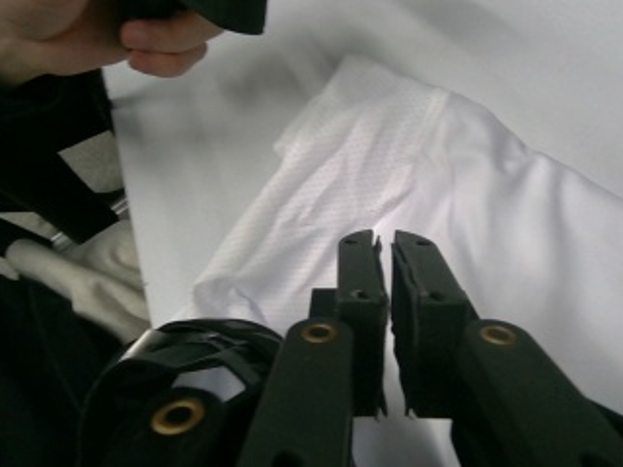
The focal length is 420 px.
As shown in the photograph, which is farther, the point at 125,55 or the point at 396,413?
the point at 125,55

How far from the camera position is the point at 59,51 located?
217 millimetres

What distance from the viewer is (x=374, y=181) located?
0.176 meters

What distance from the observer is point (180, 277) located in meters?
0.225

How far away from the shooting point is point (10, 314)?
0.307 metres

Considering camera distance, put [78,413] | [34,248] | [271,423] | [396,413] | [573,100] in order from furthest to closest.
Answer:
1. [34,248]
2. [78,413]
3. [573,100]
4. [396,413]
5. [271,423]

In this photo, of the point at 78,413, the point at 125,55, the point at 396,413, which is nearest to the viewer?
the point at 396,413

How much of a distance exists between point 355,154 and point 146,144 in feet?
0.573

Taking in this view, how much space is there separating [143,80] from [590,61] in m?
0.300

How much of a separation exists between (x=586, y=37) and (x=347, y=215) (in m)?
0.131

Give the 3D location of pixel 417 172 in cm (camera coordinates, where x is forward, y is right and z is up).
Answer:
(17.1, 4.4, 2.5)

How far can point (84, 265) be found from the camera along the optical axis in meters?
0.357

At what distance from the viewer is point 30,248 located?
35.3 cm

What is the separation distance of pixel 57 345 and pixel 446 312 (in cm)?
29.5

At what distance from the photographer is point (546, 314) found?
138mm

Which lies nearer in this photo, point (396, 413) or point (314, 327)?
point (314, 327)

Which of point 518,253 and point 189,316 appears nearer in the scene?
point 518,253

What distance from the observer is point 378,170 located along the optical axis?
0.574 ft

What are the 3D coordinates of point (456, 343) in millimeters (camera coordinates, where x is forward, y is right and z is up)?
(71, 25, -19)

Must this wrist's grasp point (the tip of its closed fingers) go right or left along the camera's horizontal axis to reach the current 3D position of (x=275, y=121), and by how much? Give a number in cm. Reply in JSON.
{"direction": "left", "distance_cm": 3.7}

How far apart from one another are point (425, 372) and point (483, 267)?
9.2 centimetres

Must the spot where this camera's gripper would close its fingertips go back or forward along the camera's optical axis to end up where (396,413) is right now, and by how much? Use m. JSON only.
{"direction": "forward", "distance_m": 0.035}

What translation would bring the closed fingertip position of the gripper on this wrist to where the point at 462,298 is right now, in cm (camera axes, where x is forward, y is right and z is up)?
(-3.8, 1.0, -0.5)

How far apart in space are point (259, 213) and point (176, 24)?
98 mm

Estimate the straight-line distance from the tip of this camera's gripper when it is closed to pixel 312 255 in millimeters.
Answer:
72

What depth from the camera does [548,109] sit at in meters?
0.170

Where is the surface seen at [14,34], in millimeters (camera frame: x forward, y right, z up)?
(208, -140, 94)
